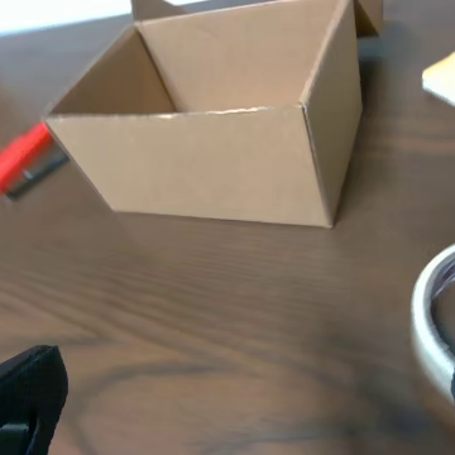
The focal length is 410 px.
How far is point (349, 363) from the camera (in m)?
0.218
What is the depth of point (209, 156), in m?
0.253
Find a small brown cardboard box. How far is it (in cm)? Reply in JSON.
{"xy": [202, 124], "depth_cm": 23.2}
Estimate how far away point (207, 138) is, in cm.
24.0
